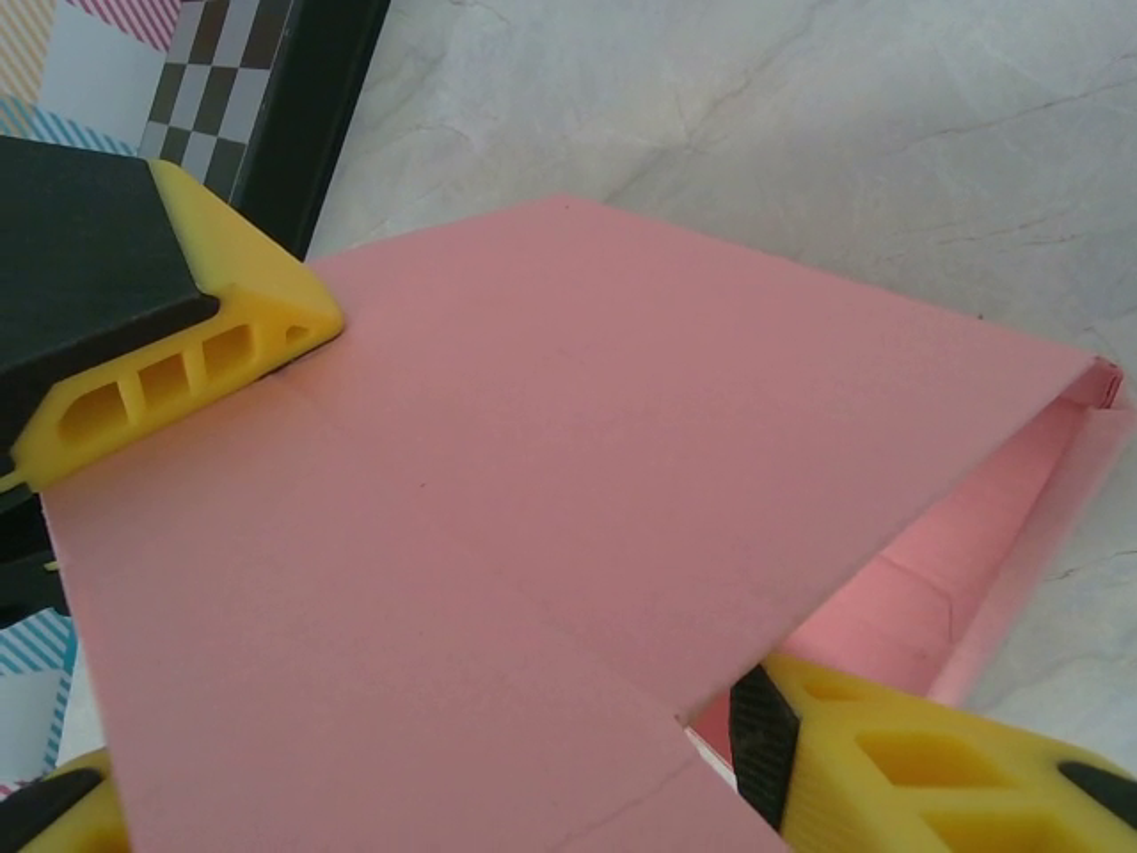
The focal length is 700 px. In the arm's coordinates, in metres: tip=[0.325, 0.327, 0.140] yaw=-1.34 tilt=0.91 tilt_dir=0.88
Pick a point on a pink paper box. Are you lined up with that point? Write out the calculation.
Pink paper box: at (420, 596)
Spot straight below the gripper: (844, 637)
Gap right in the picture ≈ -0.002 m
Gap up in the picture ≈ 0.013 m
Picture right, in the arm's axes = (cos(yaw), sin(yaw)) = (cos(-1.34), sin(-1.34)) = (0.229, -0.973)
Picture up, in the arm's axes = (-sin(yaw), cos(yaw)) = (0.973, 0.229)
Move = gap right * picture right + gap up * picture up = -0.002 * (0.229, -0.973) + 0.013 * (0.973, 0.229) = (0.012, 0.005) m
New position = tip + move = (0.325, 0.327) + (0.012, 0.005) = (0.337, 0.332) m
Length of the move = sqrt(0.012^2 + 0.005^2) = 0.013 m
Lined up (within 0.02 m)? 0.013 < 0.02, so yes
